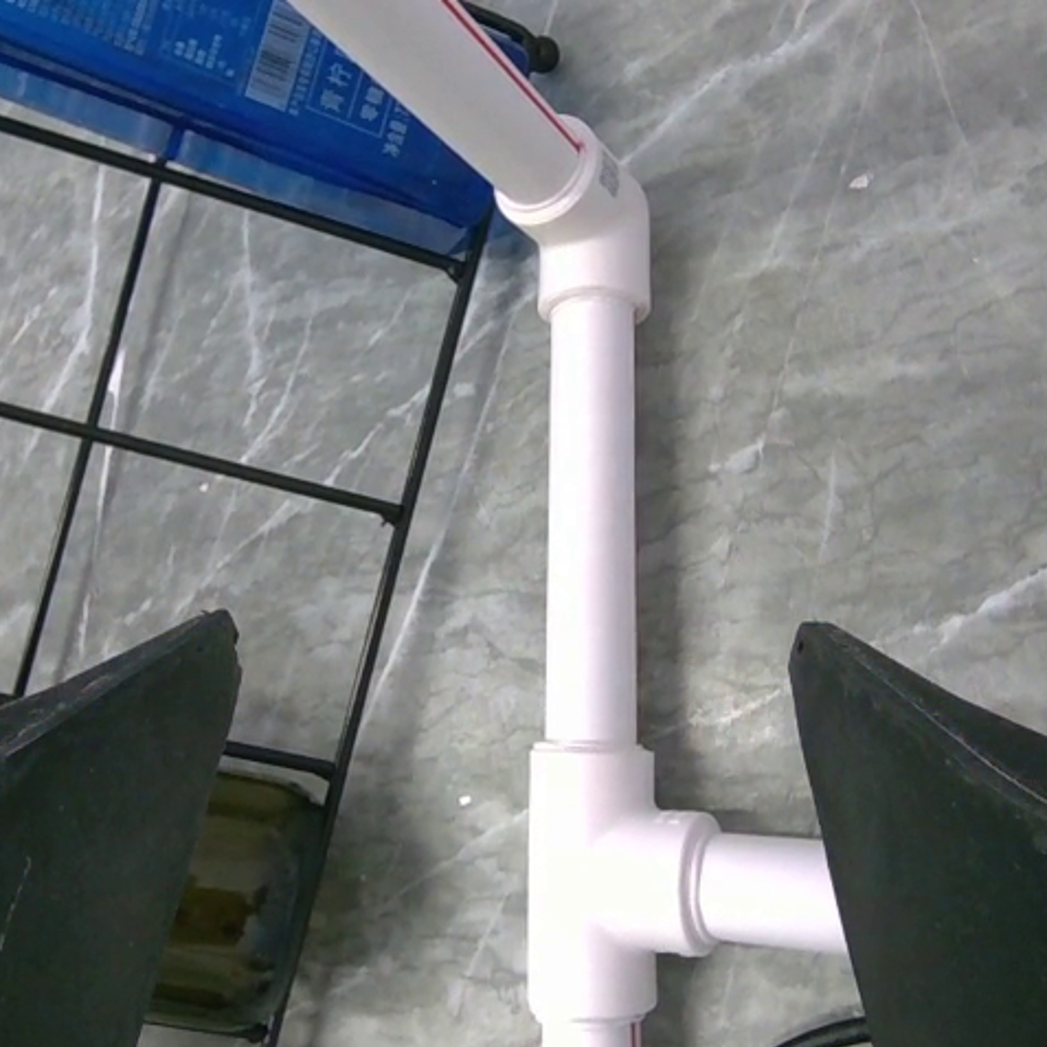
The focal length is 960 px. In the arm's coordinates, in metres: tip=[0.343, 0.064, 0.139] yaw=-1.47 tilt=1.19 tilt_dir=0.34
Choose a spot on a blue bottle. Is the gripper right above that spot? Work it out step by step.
Blue bottle: at (209, 82)
Going straight down, the gripper lands at: (779, 696)
Gap right in the image ≈ -0.118 m
Gap up in the image ≈ 0.170 m
Image right, in the arm's axes = (cos(yaw), sin(yaw)) = (cos(-1.47), sin(-1.47)) = (0.101, -0.995)
Image up, in the arm's axes = (-sin(yaw), cos(yaw)) = (0.995, 0.101)
Move = gap right × image right + gap up × image up = -0.118 × (0.101, -0.995) + 0.170 × (0.995, 0.101) = (0.157, 0.135) m
New position = tip + move = (0.343, 0.064) + (0.157, 0.135) = (0.500, 0.199) m
Distance to move = √(0.157² + 0.135²) = 0.207 m
Lined up (within 0.02 m)? 0.207 ≥ 0.02, so no
